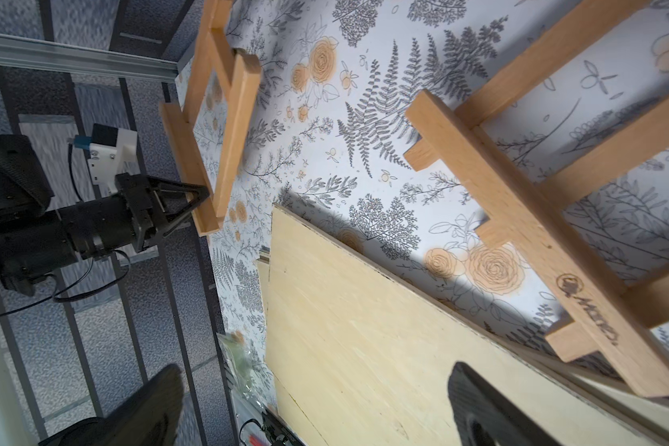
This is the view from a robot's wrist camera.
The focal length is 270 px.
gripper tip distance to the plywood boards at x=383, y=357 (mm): 229
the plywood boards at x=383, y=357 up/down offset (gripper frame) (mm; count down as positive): 164
